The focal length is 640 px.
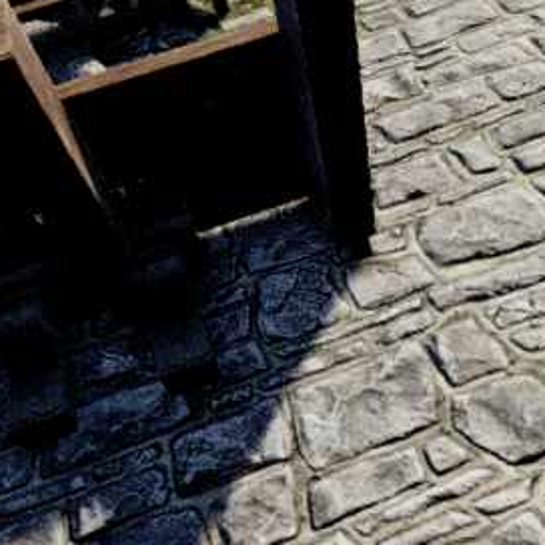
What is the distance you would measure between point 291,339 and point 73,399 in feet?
4.42

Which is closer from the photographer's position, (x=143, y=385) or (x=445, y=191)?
(x=143, y=385)

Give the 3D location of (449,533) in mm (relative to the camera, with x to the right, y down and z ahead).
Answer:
(883, 1305, 2973)

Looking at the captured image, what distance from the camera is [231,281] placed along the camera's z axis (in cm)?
436

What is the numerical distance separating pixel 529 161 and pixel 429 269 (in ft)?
4.02

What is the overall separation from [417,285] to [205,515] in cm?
189

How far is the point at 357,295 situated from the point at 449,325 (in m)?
0.62

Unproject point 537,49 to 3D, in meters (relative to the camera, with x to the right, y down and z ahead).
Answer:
(2.22, -1.82, 5.37)

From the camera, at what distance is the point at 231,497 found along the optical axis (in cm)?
335

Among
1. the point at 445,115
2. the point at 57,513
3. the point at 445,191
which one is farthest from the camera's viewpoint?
the point at 445,115

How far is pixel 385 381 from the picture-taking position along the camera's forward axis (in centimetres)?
361

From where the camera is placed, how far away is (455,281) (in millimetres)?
3980

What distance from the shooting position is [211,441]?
360 centimetres

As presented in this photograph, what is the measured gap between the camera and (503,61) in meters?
5.34

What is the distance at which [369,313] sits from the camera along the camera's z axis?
395 centimetres

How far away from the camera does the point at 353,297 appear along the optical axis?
13.3 ft

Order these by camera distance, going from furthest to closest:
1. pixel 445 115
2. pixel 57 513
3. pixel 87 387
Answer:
pixel 445 115, pixel 87 387, pixel 57 513

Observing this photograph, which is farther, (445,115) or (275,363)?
(445,115)

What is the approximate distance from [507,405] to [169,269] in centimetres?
213

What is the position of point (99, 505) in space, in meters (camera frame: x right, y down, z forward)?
(-0.93, 1.29, 3.48)

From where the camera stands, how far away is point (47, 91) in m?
3.43

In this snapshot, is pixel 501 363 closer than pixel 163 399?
Yes

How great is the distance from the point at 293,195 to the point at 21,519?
2.70m
